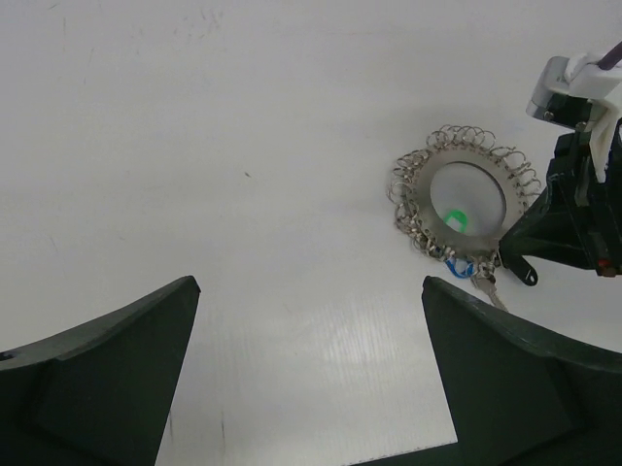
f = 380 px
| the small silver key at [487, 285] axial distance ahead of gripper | 0.118 m |
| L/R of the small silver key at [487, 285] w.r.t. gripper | right |
